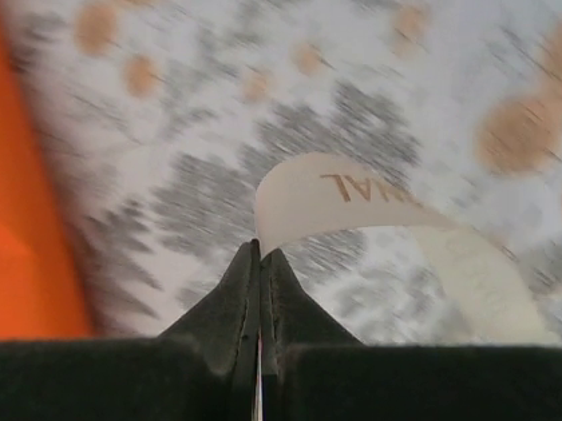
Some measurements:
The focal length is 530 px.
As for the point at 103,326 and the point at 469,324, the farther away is the point at 103,326.
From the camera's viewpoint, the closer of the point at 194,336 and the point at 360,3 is the point at 194,336.
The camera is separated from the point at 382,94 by 9.2 inches.
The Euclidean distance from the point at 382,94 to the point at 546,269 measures 4.0 inches.
